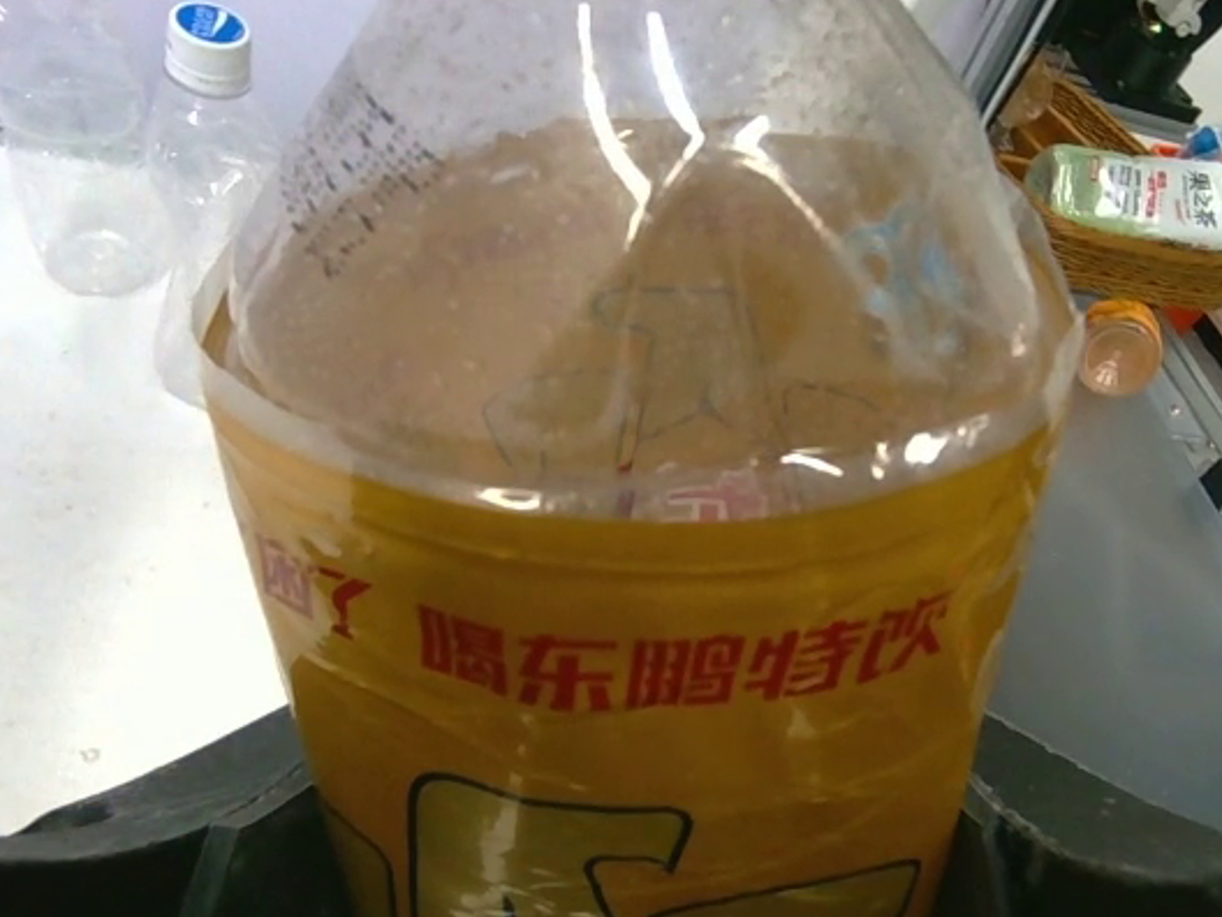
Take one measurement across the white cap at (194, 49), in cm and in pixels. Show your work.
Physical size ≈ 3.1 cm
Endpoints: (165, 49), (248, 49)
Size in the image = 248 - 165 = 83 px
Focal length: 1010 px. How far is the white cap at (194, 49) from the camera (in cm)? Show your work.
Depth = focal length × physical size / size in the image = 1010 × 3.1 / 83 = 37.7 cm
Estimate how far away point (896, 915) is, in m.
0.081
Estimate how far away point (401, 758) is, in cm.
6.8
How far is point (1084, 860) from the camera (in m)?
0.061
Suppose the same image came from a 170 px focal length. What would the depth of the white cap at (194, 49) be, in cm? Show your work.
Depth = focal length × physical size / size in the image = 170 × 3.1 / 83 = 6.3 cm
